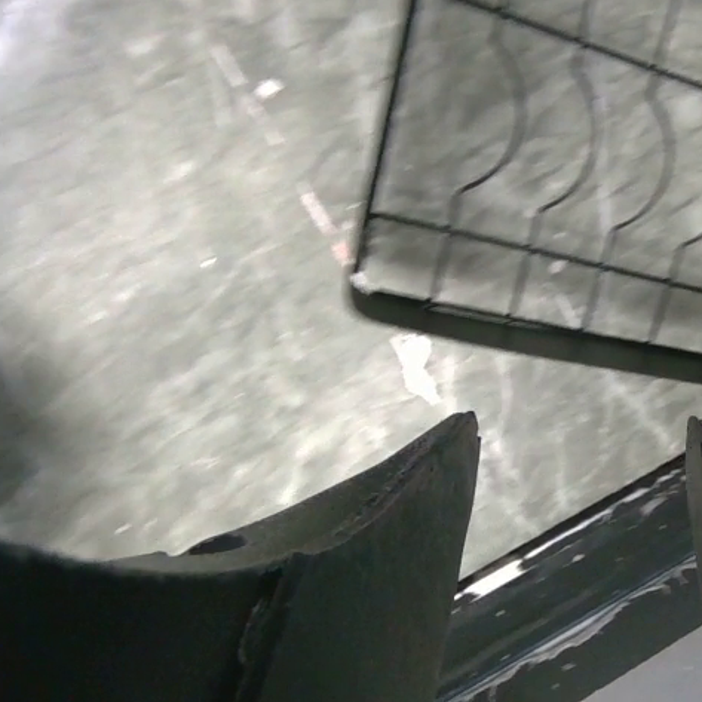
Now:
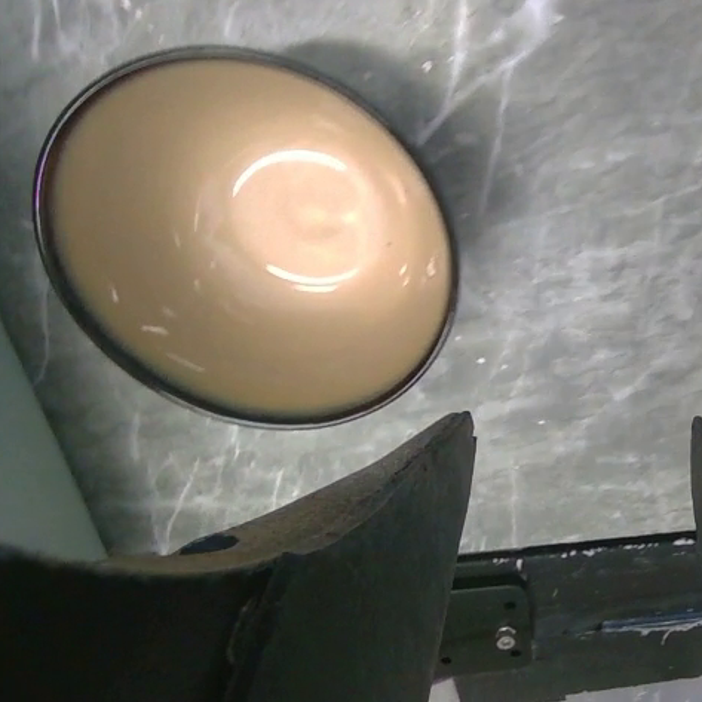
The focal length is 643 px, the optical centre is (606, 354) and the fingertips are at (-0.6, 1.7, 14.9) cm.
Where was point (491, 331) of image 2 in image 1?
[112, 500]
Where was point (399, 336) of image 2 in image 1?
out of view
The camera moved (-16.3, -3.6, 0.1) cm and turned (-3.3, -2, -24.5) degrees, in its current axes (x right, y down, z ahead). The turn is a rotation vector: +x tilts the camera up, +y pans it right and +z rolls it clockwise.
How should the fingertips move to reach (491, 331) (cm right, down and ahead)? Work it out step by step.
Match in image 1: (112, 500)
Lens distortion: small
With the camera's turn undone = (112, 500) rotated by (3.3, 2, 24.5) degrees = (139, 253)
Parallax in x = 139 - 491 = -352 px
Pixels from centre = 139 - 606 = -467 px
Depth = (focal length * move right - pixels from centre * move ahead) / parallax = (643 * (-16.3) - (-467) * 0.1) / (-352) = (-10480.9 - (-46.7)) / (-352) = -10434.2 / (-352) = 29.6 cm
Right of the camera = (x - centre x) * depth / focal length = (491 - 606) * 29.6 / 643 = -5.3 cm
Down from the camera = (y - centre y) * depth / focal length = (331 - 354) * 29.6 / 643 = -1.1 cm
Offset = (right, down, depth) - fingertips = (-5.3, -1.1, 29.6) - (-0.6, 1.7, 14.9) = (-4.7, -2.8, 14.7) cm
Between the fingers? no
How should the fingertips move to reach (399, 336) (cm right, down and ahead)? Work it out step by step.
Match in image 1: out of view, so can't triangulate
Depth by eye: about 23.7 cm
Right of the camera = (x - centre x) * depth / focal length = (399 - 606) * 23.7 / 643 = -7.6 cm
Down from the camera = (y - centre y) * depth / focal length = (336 - 354) * 23.7 / 643 = -0.7 cm
Offset = (right, down, depth) - fingertips = (-7.6, -0.7, 23.7) - (-0.6, 1.7, 14.9) = (-7.0, -2.4, 8.8) cm
Between the fingers? no
